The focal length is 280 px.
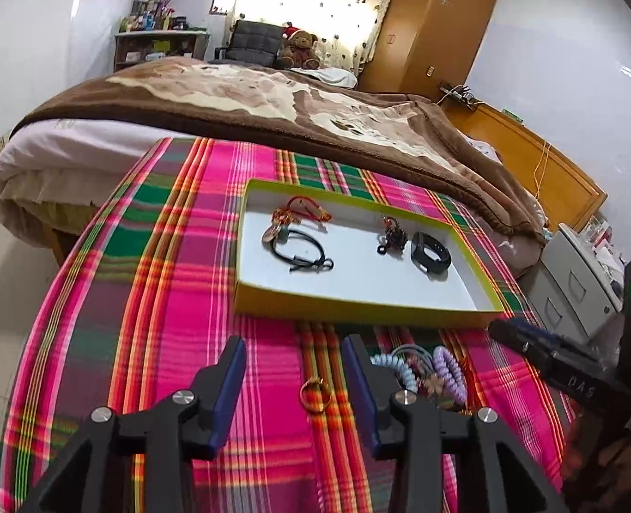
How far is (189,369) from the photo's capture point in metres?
0.154

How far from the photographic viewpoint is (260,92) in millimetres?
949

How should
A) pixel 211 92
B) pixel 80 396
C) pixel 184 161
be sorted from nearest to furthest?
pixel 80 396, pixel 184 161, pixel 211 92

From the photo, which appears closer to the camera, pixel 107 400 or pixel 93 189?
pixel 107 400

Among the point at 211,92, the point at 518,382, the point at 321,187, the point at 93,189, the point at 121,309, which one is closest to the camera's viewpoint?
the point at 121,309

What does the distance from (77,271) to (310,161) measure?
0.358 m

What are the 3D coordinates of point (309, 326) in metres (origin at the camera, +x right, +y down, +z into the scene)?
(-0.004, 0.053, 0.211)

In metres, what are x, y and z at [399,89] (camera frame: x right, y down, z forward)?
(0.632, -1.211, 1.746)

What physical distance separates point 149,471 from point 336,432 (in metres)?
0.140

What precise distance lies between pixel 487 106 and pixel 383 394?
82.25 inches

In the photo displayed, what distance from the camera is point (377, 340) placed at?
221 millimetres

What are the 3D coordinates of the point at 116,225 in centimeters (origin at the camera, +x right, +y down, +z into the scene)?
(-18.0, -3.0, 21.3)

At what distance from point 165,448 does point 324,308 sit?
0.156 metres

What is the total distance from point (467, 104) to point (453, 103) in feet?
0.650

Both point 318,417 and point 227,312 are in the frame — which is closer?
point 318,417

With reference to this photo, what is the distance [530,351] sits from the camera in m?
0.150

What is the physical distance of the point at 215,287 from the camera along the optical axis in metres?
0.207

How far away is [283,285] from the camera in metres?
0.230

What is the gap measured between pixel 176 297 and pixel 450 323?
243mm

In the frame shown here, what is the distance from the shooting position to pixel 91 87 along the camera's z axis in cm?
47.5

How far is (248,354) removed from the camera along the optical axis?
177 millimetres

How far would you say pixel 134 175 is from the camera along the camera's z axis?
27.4 centimetres

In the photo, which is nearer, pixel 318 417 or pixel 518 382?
pixel 318 417
